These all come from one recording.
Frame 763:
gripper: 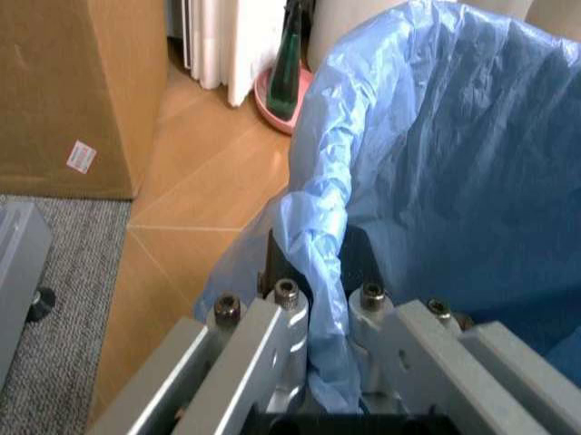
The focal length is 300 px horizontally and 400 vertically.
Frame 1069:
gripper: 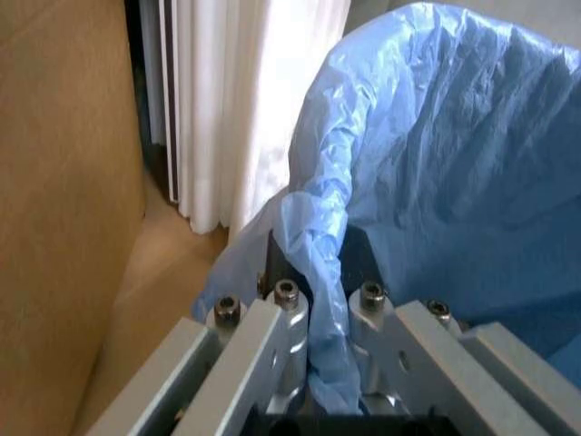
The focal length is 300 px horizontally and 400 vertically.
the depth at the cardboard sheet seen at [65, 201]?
I'd estimate 26.4 cm.
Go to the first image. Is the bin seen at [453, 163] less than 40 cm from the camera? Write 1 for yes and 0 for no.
1
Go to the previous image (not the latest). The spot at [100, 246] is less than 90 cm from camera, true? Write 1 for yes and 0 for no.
1
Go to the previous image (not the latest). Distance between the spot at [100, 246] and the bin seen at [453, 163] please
I'd say 49.9 cm.
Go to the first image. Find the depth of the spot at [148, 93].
54.2 cm, roughly.
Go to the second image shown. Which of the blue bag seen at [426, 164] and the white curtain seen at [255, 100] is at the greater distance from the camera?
The white curtain lies farther out.
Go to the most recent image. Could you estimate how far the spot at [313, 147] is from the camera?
The camera is 9.7 cm from the spot at [313, 147].
